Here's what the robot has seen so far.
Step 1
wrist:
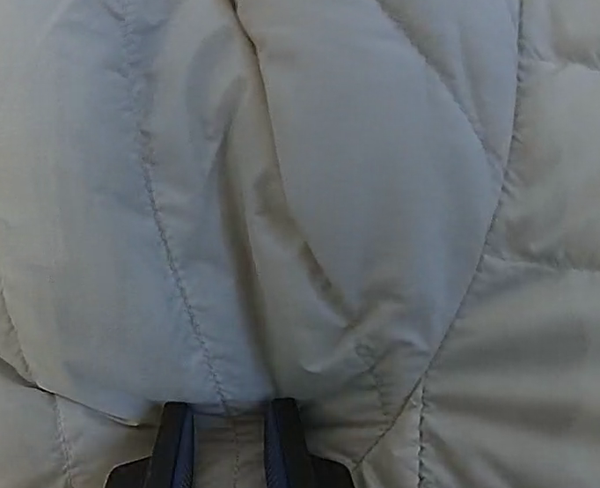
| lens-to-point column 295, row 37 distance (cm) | 9.1 |
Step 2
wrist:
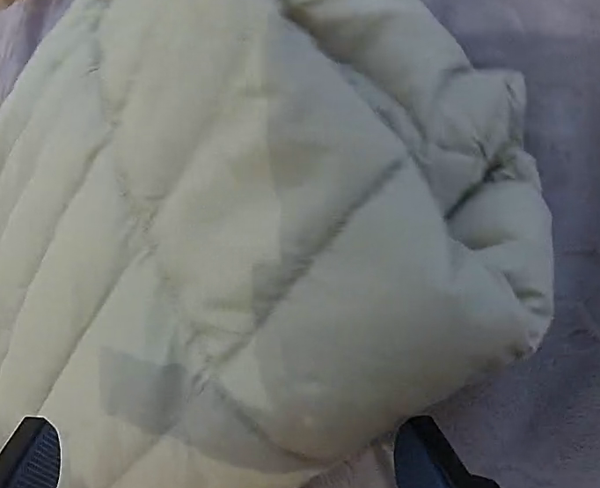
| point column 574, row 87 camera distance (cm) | 12.1 |
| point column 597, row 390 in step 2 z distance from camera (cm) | 11.6 |
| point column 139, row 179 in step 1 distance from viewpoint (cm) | 9.4 |
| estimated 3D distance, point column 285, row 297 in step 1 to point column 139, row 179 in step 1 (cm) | 3.3 |
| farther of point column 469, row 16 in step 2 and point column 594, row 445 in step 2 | point column 469, row 16 in step 2 |
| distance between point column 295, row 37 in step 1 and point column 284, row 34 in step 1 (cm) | 0.3 |
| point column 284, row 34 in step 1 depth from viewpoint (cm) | 9.2 |
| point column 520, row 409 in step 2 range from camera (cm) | 13.0 |
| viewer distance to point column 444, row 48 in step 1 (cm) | 9.0 |
